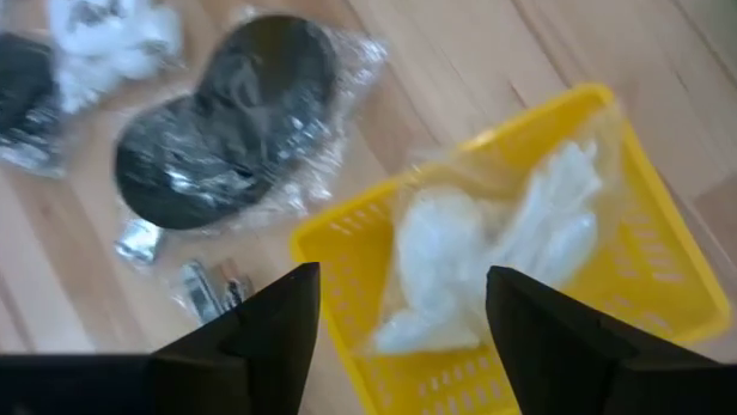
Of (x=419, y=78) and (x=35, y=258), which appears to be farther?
(x=35, y=258)

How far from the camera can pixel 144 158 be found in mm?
214

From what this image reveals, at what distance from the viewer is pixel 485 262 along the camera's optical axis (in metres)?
0.156

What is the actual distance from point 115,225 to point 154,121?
81 millimetres

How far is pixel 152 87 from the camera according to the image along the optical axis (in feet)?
0.812

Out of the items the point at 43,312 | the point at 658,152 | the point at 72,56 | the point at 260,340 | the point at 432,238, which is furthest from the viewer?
the point at 43,312

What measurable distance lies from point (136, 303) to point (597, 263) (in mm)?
275

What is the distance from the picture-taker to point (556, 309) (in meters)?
0.076

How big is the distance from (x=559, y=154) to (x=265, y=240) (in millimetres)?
166

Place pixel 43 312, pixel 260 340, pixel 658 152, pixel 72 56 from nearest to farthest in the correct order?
1. pixel 260 340
2. pixel 658 152
3. pixel 72 56
4. pixel 43 312

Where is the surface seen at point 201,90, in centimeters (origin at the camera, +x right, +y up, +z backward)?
(-9.4, 6.6, -21.9)

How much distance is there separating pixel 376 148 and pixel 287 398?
17.0 cm

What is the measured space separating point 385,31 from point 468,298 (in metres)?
0.162

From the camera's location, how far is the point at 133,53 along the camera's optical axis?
0.227 meters

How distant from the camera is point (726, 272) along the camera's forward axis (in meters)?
0.205

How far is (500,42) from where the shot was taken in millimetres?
223

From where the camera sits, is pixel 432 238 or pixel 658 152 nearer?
pixel 432 238

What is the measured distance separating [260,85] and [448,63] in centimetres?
10.9

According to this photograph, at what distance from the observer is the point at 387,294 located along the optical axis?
17.0cm

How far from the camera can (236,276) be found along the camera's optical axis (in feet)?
0.779

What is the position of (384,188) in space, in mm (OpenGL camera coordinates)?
(7, 8, -172)

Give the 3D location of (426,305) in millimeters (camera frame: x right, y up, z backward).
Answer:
(25, -42, -165)

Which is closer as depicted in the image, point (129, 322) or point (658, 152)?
point (658, 152)
